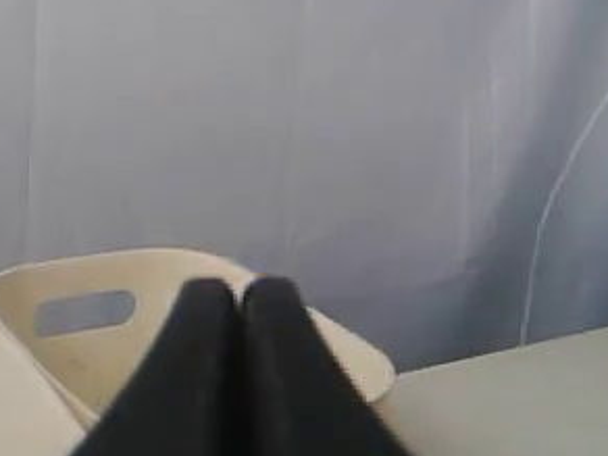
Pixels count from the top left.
Question: Measure the straight-line distance from the spot at pixel (x=450, y=273) to the spot at pixel (x=51, y=367). In m, please.
Answer: ~0.488 m

Question: Of the spot at pixel (x=544, y=284) and the spot at pixel (x=51, y=367), which has the smaller depth?
Answer: the spot at pixel (x=51, y=367)

Question: Work out how far the spot at pixel (x=5, y=63) is from the camera's viewpoint. In m, please.
Answer: ~0.752 m

Question: For the log: distance between the spot at pixel (x=180, y=348) and the spot at pixel (x=38, y=144) (m)?
Answer: ~0.720 m

Question: Could you estimate how far the spot at pixel (x=450, y=273) is from the camera (m)?
Answer: ~1.075 m

Question: How far back from the lens is the spot at pixel (x=38, y=144) (m)?
Answer: ~0.788 m

